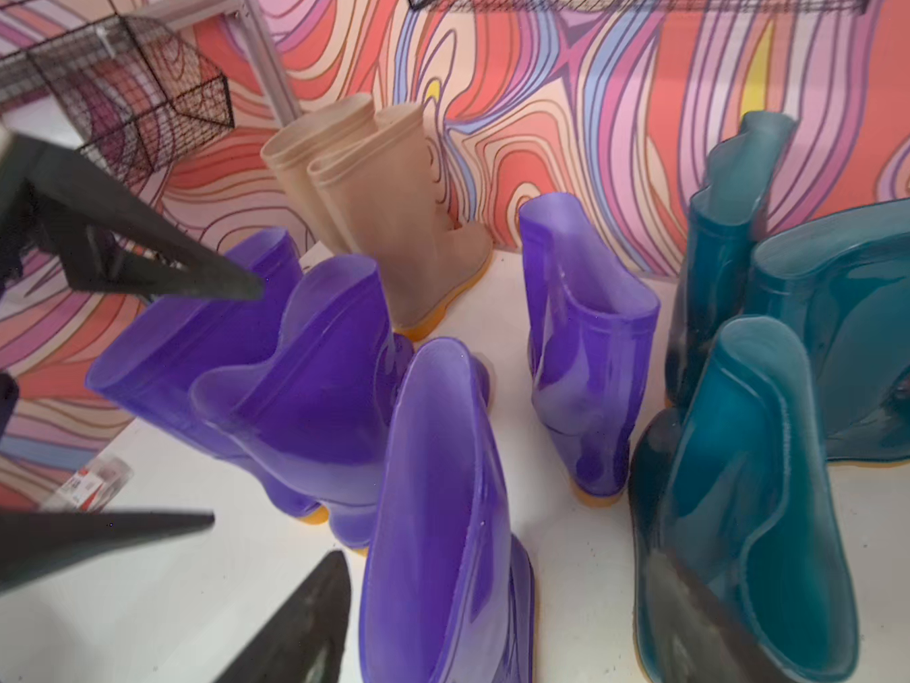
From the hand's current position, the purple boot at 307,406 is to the left.
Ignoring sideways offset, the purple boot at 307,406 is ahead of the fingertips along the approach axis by 19.2 cm.
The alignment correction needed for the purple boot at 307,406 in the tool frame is 13.8 cm to the left and 10.6 cm down.
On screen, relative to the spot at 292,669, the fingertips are higher.
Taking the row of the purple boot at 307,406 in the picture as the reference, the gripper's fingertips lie below it.
